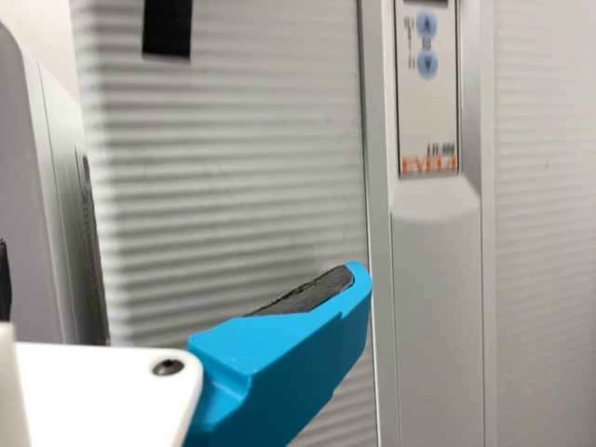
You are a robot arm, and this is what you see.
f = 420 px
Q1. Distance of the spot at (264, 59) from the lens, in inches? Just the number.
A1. 6.0

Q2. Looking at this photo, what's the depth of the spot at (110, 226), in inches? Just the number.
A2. 5.5

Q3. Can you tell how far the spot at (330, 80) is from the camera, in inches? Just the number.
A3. 6.4

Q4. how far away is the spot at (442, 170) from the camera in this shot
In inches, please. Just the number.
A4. 7.3

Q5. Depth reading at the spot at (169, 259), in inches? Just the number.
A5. 5.8

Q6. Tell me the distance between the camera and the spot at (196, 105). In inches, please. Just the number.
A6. 5.7

